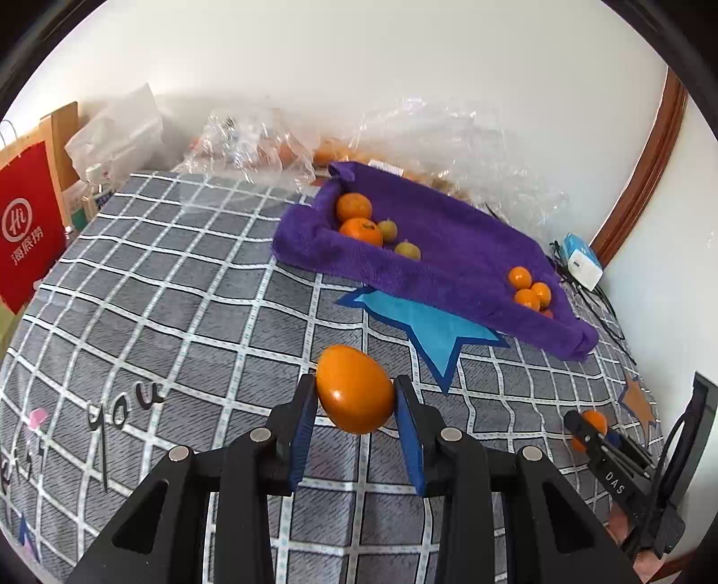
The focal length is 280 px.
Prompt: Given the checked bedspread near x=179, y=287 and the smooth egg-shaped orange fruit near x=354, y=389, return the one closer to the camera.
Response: smooth egg-shaped orange fruit

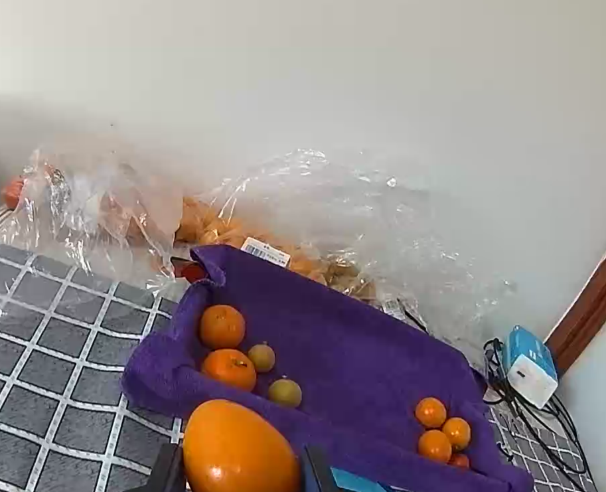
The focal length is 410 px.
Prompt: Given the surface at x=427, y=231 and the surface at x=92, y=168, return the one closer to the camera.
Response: surface at x=92, y=168

